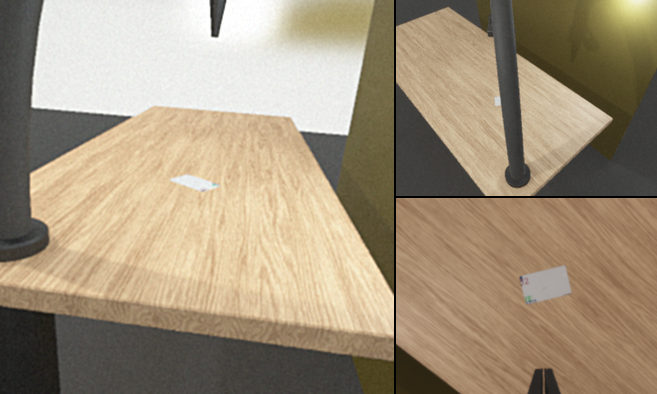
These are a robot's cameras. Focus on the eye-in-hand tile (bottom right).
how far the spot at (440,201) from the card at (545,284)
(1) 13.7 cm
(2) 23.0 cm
2
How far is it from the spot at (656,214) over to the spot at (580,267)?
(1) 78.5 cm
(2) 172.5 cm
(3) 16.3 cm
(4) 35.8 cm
3
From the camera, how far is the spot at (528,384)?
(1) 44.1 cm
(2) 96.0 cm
1
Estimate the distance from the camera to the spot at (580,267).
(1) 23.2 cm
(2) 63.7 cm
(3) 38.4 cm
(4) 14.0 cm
3
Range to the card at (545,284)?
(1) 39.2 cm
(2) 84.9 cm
1
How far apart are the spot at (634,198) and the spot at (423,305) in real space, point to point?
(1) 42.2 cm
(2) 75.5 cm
1
